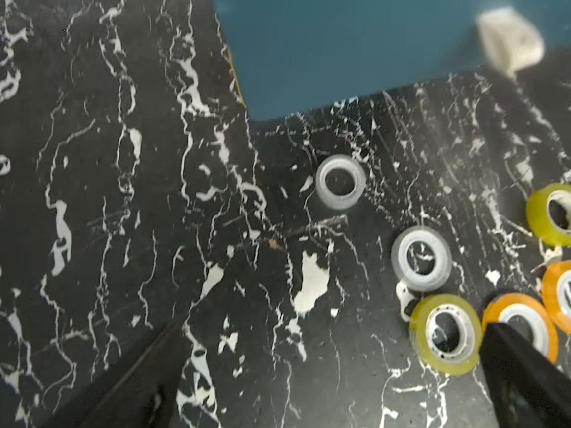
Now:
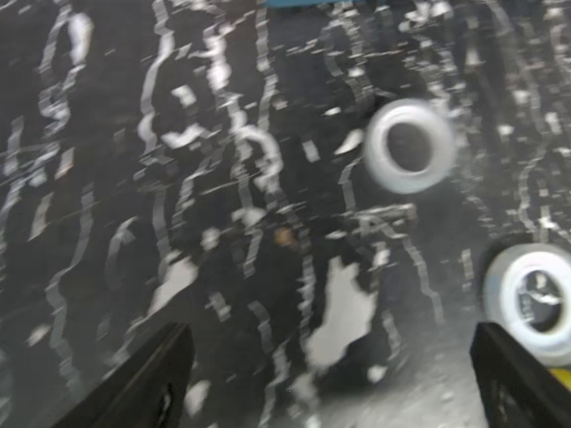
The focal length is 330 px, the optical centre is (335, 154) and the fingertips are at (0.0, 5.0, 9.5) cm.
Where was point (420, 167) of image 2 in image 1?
[348, 192]
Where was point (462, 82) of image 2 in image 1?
[367, 140]
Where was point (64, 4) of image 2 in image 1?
[122, 123]
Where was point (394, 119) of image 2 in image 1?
[330, 167]
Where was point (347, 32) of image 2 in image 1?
[300, 118]
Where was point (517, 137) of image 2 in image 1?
[404, 168]
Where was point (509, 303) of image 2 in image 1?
[403, 261]
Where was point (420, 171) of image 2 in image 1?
[348, 194]
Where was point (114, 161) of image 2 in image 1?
[168, 214]
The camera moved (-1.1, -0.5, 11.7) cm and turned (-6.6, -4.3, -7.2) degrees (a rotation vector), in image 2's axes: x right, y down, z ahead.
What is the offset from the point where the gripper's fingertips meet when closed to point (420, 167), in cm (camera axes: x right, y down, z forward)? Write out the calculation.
In image 1: (348, 192)
Lens distortion: small
Corrected for the turn = (348, 192) rotated by (6.6, 4.3, 7.2) degrees = (370, 157)
Parallax in x = 370 - 420 = -50 px
Pixels from centre = 370 - 335 = 35 px
Depth = (focal length * move right - pixels from centre * move ahead) / parallax = (330 * (-1.1) - 35 * 11.7) / (-50) = (-363 - 409.5) / (-50) = -772.5 / (-50) = 15.4 cm
Right of the camera = (x - centre x) * depth / focal length = (420 - 335) * 15.4 / 330 = 4.0 cm
Down from the camera = (y - centre y) * depth / focal length = (167 - 154) * 15.4 / 330 = 0.6 cm
From the fingertips = (right, down, depth) - fingertips = (4.0, 0.6, 15.4) - (0.0, 5.0, 9.5) = (4.0, -4.4, 5.9) cm
Is that point where the fingertips would close? no
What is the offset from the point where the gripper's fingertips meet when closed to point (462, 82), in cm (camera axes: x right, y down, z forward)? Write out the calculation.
In image 1: (367, 140)
Lens distortion: small
Corrected for the turn = (367, 140) rotated by (6.6, 4.3, 7.2) degrees = (397, 107)
Parallax in x = 397 - 462 = -65 px
Pixels from centre = 397 - 335 = 62 px
Depth = (focal length * move right - pixels from centre * move ahead) / parallax = (330 * (-1.1) - 62 * 11.7) / (-65) = (-363 - 725.4) / (-65) = -1088.4 / (-65) = 16.7 cm
Right of the camera: about 6.5 cm
Down from the camera: about -3.5 cm
From the fingertips = (right, down, depth) - fingertips = (6.5, -3.5, 16.7) - (0.0, 5.0, 9.5) = (6.5, -8.5, 7.2) cm
Is that point where the fingertips would close? no
